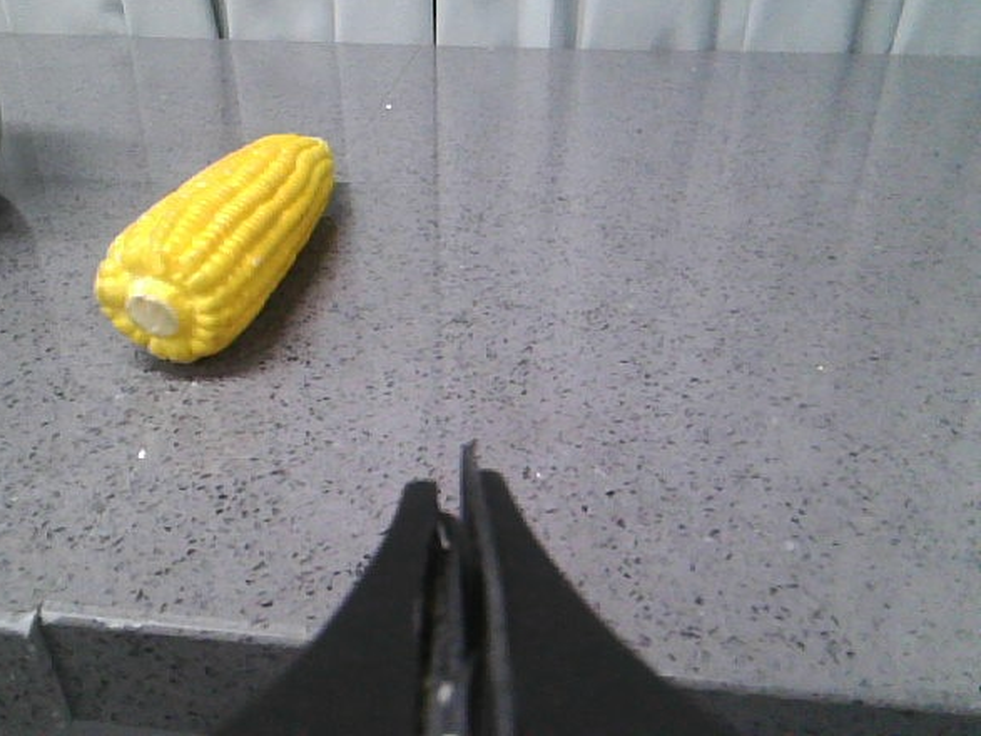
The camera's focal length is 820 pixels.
Prompt: How far to go forward till I'm level with the corn?
Response: 5.9 in

Prompt: Where does the corn sit, left or right, with respect to the gripper?
Response: Left

